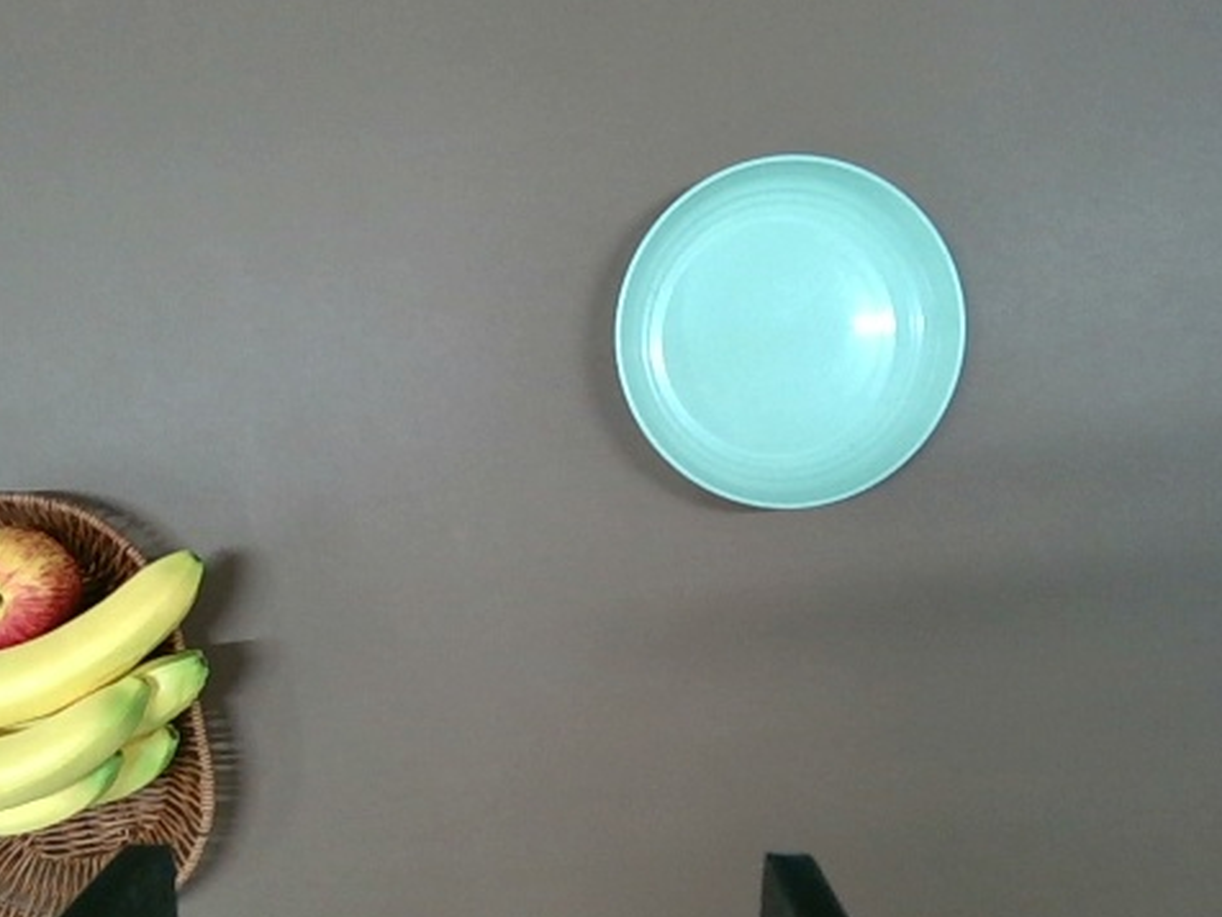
Question: Tell me how far into the scene the wicker basket at 39,872 sits, measured from the camera.
Answer: 0.629 meters

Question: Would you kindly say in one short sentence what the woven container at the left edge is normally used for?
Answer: It is normally used for holding or carrying things such as fruit.

Question: Is the breadth of the mint-green plate at 789,332 smaller than 0.28 meters? (Y/N)
Answer: Y

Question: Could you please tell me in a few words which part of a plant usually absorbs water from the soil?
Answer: The roots

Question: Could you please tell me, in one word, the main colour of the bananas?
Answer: Yellow

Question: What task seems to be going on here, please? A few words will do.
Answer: Possibly moving fruit onto a plate

